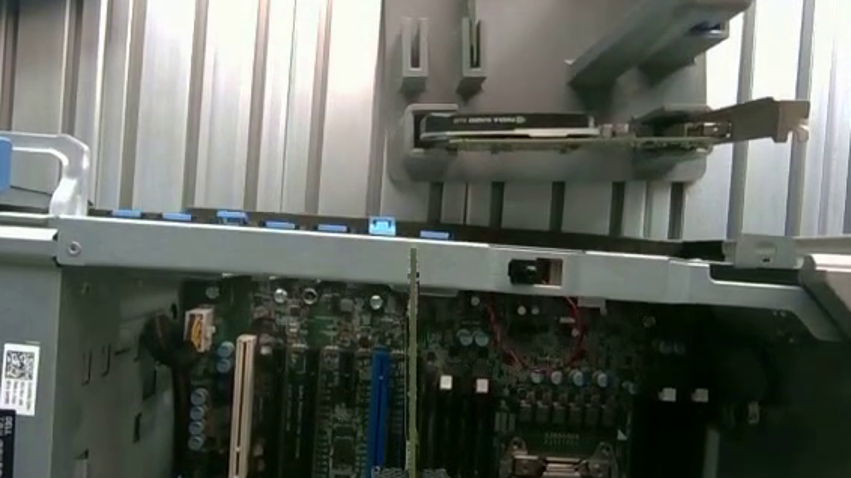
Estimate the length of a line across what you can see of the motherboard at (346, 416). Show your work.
Actual size: about 27.3 cm
Edge pixels: (188, 418), (630, 414)
Size in the image = sqrt((630 - 188)^2 + (418 - 414)^2) = 442 px
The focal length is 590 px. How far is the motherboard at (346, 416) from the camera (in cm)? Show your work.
Distance from the camera = focal length * actual size / size in the image = 590 * 27.3 / 442 = 36.4 cm
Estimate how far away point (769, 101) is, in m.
0.270
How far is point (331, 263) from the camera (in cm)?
21.3
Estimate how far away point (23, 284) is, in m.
0.215
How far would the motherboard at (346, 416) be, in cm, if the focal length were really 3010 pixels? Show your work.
Distance from the camera = focal length * actual size / size in the image = 3010 * 27.3 / 442 = 185.9 cm
